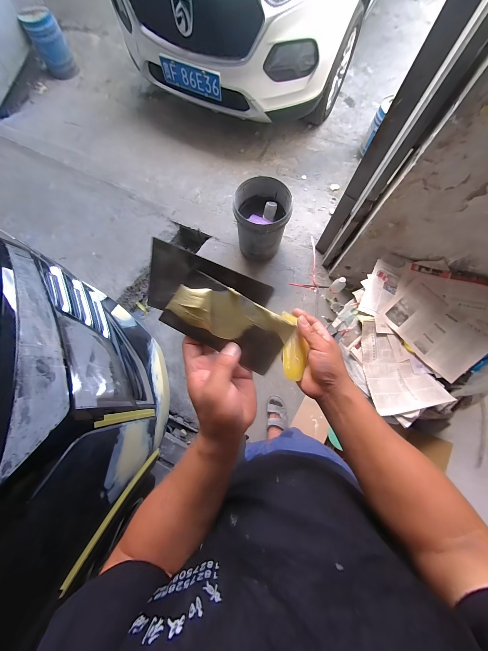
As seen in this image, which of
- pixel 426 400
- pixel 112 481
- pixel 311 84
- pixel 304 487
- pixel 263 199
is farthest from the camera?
pixel 311 84

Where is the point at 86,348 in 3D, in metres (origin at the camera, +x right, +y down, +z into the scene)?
(-0.391, 0.057, 0.564)

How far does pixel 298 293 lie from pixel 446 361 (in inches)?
30.31

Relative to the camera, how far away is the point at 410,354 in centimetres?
99.1

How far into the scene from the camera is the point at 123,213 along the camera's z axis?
165.3 centimetres

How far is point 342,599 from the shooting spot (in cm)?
18.4

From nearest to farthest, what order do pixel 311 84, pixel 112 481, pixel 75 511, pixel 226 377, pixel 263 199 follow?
pixel 226 377 → pixel 75 511 → pixel 112 481 → pixel 263 199 → pixel 311 84

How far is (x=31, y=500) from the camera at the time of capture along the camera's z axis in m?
0.382

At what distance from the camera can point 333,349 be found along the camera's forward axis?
31.9 centimetres

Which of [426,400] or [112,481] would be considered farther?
[426,400]

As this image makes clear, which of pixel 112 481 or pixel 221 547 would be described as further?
pixel 112 481

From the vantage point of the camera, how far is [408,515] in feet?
0.864

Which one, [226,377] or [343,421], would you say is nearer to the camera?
[226,377]

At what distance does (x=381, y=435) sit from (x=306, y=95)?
219.7 centimetres

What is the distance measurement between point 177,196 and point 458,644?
1.983 m

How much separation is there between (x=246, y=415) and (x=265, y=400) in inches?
40.56

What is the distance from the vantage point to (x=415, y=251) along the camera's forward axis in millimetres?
1018

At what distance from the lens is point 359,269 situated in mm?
1252

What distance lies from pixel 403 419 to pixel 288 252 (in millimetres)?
1112

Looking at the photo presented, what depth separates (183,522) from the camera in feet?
0.830

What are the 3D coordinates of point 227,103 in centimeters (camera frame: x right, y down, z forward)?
(-11.5, -157.6, 161.7)

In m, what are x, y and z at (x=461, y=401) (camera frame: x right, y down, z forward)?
(0.927, 0.323, 0.968)

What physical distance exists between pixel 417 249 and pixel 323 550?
1183mm
